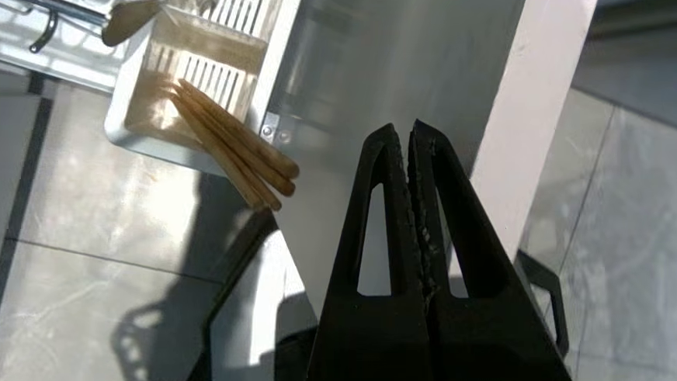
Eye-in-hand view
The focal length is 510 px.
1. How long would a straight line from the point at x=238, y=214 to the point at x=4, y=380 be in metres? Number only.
0.440
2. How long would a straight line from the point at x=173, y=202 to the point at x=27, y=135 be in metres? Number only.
0.229
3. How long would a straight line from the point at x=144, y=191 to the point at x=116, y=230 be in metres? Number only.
0.078
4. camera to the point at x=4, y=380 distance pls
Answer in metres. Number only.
0.812
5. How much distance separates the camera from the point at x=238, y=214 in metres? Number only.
0.858
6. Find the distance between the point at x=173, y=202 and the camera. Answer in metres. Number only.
0.832
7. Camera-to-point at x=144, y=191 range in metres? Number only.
0.819
